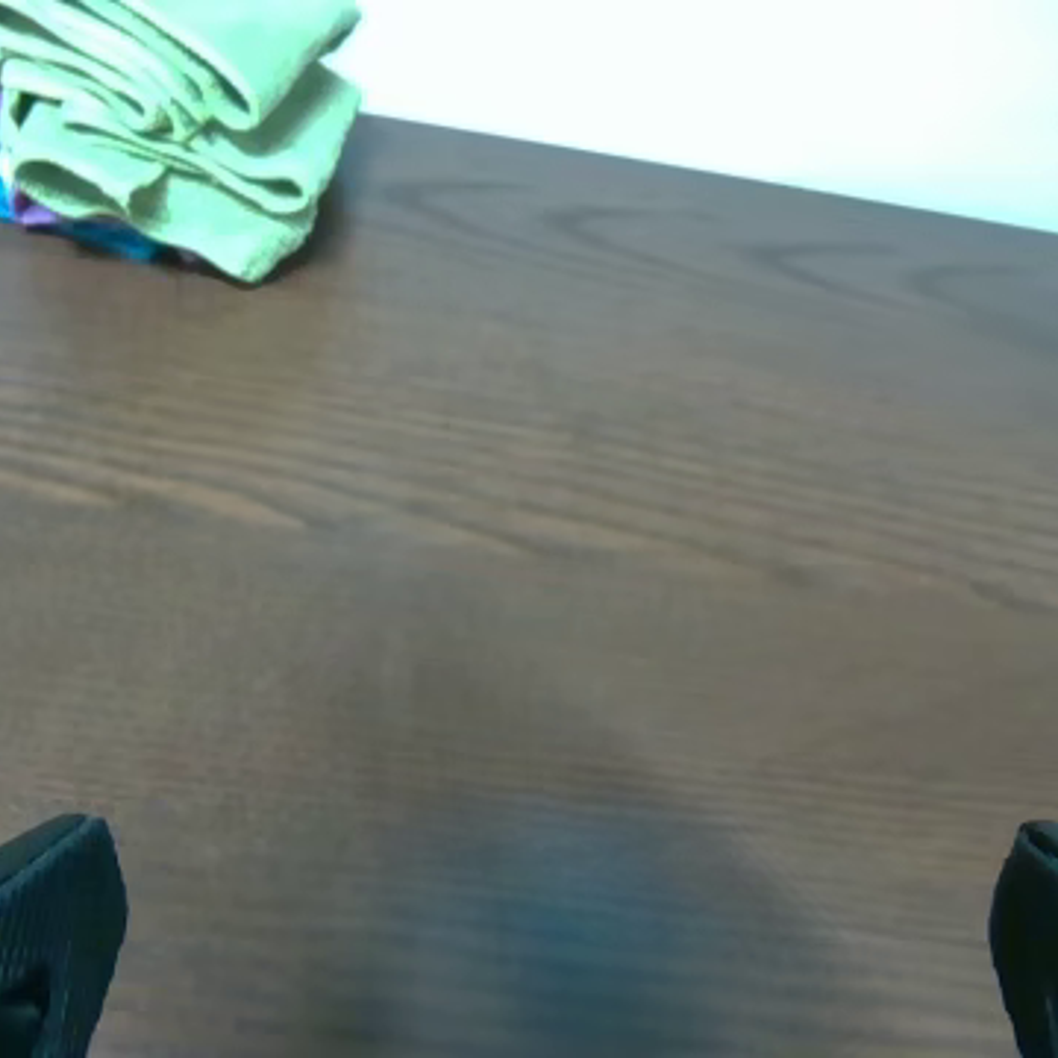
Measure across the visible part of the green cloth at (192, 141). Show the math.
Physical span: about 13.8 cm
Edge pixels: (4, 141), (342, 141)
Span in the image = 342 - 4 = 338 px
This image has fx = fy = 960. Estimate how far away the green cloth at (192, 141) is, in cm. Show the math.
Depth = focal length * physical span / span in the image = 960 * 13.8 / 338 = 39.2 cm
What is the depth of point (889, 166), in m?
0.608
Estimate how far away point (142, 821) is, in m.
0.235
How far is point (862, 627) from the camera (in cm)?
33.0
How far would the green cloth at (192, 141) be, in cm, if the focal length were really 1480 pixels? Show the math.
Depth = focal length * physical span / span in the image = 1480 * 13.8 / 338 = 60.4 cm
